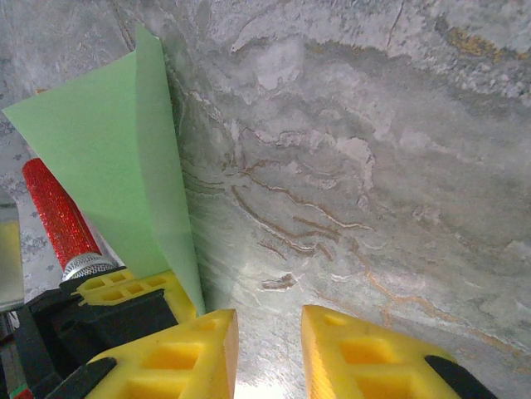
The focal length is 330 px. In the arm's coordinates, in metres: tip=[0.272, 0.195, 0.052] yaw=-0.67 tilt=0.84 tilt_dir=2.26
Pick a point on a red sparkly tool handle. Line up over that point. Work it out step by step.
Red sparkly tool handle: pixel (65, 226)
Going straight down, the gripper lands at: (347, 275)
Offset right in the image ≈ -0.338 m
Offset up in the image ≈ -0.063 m, after correcting for the viewing angle (in raw pixels, the point is above the landing spot)
Image right, in the arm's axes = (cos(yaw), sin(yaw)) = (cos(-0.67), sin(-0.67)) = (0.784, -0.621)
Image up, in the arm's axes = (-sin(yaw), cos(yaw)) = (0.621, 0.784)
Move = offset right * image right + offset up * image up = -0.338 * (0.784, -0.621) + (-0.063) * (0.621, 0.784) = (-0.304, 0.161) m
Goal = tip + move = (0.272, 0.195) + (-0.304, 0.161) = (-0.032, 0.356) m
Distance to move = sqrt((-0.304)^2 + 0.161^2) = 0.344 m
Already lined up (within 0.02 m)? 0.344 >= 0.02, so no
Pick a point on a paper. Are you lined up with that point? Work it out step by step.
Paper: pixel (135, 211)
Going straight down, the gripper lands at: (347, 275)
Offset right in the image ≈ -0.115 m
Offset up in the image ≈ 0.006 m
Image right, in the arm's axes = (cos(yaw), sin(yaw)) = (cos(-0.67), sin(-0.67)) = (0.784, -0.621)
Image up, in the arm's axes = (-sin(yaw), cos(yaw)) = (0.621, 0.784)
Move = offset right * image right + offset up * image up = -0.115 * (0.784, -0.621) + 0.006 * (0.621, 0.784) = (-0.086, 0.076) m
Goal = tip + move = (0.272, 0.195) + (-0.086, 0.076) = (0.186, 0.271) m
Distance to move = sqrt((-0.086)^2 + 0.076^2) = 0.115 m
Lined up (within 0.02 m)? 0.115 >= 0.02, so no
